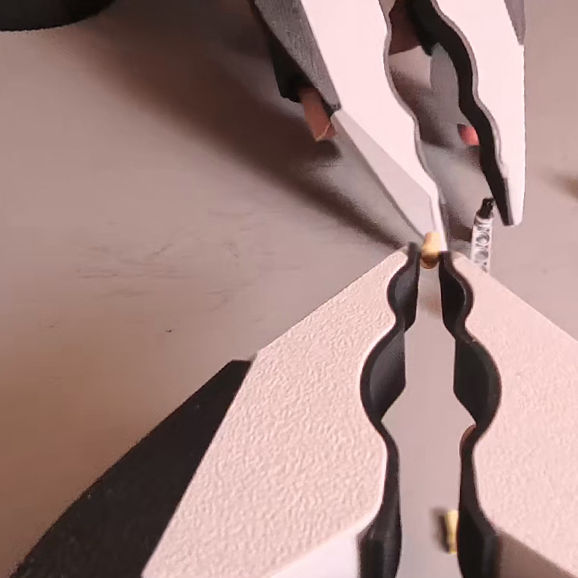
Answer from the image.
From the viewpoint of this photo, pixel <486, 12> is 19.9 cm away.
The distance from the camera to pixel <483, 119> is 20.4 cm.
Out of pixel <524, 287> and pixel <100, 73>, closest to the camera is pixel <524, 287>.
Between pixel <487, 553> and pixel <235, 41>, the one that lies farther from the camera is pixel <235, 41>.
